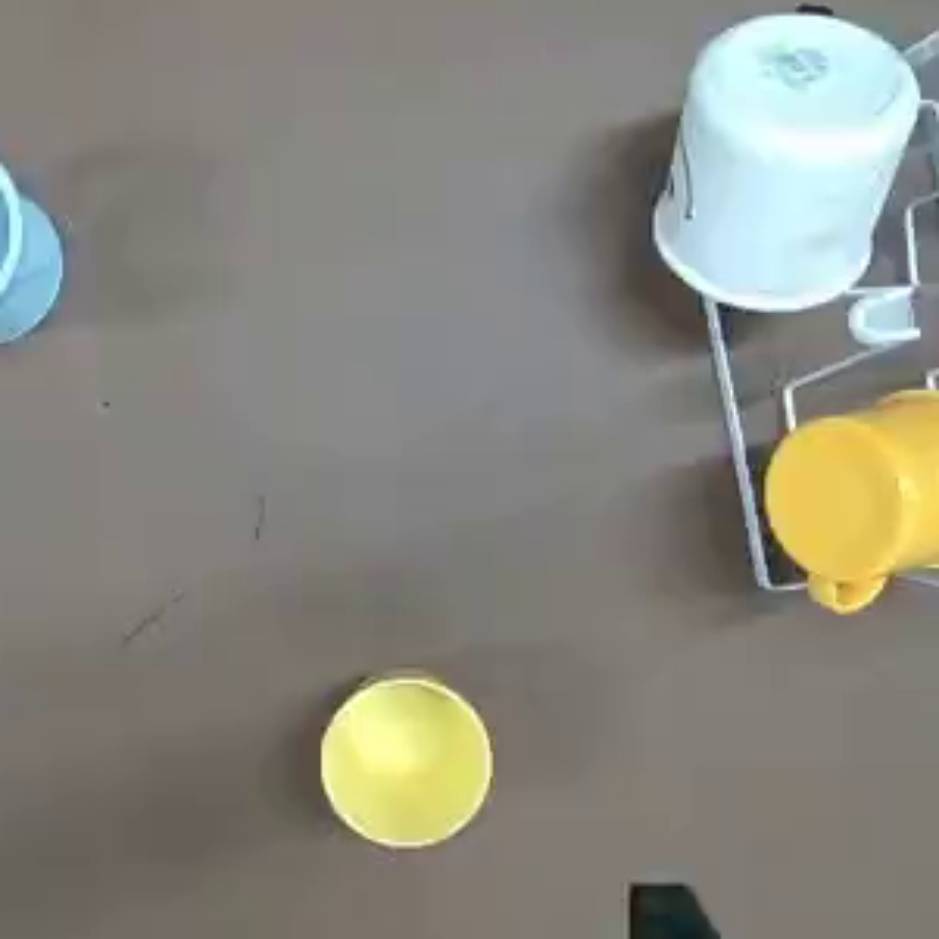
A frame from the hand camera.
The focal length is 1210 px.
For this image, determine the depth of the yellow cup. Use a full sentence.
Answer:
The scene depth at the yellow cup is 0.580 metres.
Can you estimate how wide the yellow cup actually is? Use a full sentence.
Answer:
Measured across, the yellow cup comes to 0.079 metres.
